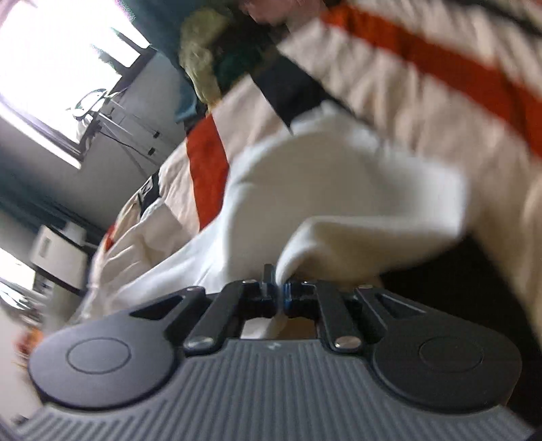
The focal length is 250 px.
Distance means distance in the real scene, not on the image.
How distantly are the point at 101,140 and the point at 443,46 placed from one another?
6.099 feet

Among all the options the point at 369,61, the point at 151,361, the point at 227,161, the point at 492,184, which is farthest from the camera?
the point at 227,161

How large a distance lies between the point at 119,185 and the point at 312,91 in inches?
68.30

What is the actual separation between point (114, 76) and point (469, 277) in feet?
6.41

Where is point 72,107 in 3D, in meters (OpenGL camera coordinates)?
(-1.152, 0.591, -0.995)

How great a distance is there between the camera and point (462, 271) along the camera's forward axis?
0.15 metres

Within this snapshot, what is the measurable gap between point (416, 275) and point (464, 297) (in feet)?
0.15

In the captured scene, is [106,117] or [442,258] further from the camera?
[106,117]

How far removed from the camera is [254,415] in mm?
35

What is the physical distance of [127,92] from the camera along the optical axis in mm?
1273

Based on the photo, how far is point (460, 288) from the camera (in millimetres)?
150

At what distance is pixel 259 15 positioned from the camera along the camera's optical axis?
0.88m

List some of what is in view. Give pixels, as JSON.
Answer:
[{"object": "white garment", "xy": [338, 189]}]

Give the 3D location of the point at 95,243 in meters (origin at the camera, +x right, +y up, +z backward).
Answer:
(-1.430, -0.250, -1.626)

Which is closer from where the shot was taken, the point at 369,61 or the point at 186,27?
the point at 369,61

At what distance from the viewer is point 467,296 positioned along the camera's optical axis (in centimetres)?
14.4

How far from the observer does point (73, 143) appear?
139.8 cm

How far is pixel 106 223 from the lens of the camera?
5.664ft
